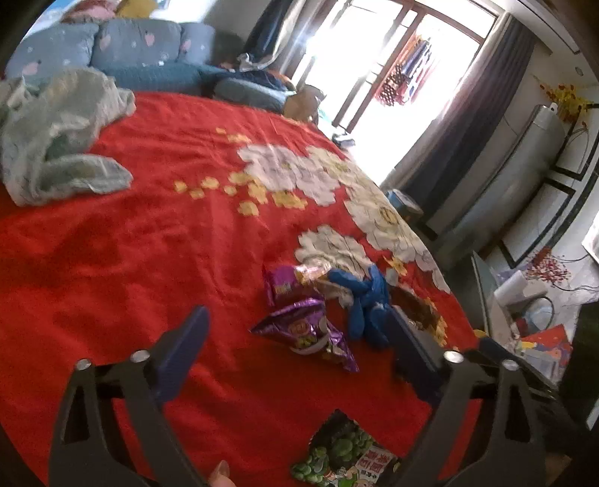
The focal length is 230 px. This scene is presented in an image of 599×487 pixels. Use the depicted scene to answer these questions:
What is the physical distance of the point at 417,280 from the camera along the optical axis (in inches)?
11.20

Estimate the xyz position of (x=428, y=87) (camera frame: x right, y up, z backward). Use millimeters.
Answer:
(1523, 1845, -1937)

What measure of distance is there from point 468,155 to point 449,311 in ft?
6.326

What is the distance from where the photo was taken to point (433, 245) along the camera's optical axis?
5.870 ft

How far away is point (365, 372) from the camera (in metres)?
0.154

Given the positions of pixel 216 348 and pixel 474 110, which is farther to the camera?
pixel 474 110

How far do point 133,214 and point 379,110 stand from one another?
10.078 ft

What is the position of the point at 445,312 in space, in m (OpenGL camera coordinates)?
(0.202, -0.094, -0.263)

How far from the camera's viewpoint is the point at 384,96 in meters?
2.337

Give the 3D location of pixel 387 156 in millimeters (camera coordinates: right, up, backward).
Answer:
(987, 972, -2328)

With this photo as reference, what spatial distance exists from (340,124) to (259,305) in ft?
8.335

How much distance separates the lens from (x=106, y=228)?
133 mm

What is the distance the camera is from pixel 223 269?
6.48 inches

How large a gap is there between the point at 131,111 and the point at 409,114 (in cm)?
290.0

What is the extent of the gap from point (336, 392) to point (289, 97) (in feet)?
3.356

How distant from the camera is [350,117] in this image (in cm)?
218.0

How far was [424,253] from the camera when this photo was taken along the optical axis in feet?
1.083

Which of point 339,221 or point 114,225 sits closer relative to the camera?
point 114,225

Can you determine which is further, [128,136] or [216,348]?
[128,136]

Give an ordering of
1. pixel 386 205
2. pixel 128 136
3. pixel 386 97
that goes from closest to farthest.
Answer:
pixel 128 136 < pixel 386 205 < pixel 386 97

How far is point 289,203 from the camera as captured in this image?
268 mm

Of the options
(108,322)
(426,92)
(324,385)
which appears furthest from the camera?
(426,92)

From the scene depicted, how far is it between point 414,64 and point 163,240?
2.963 meters
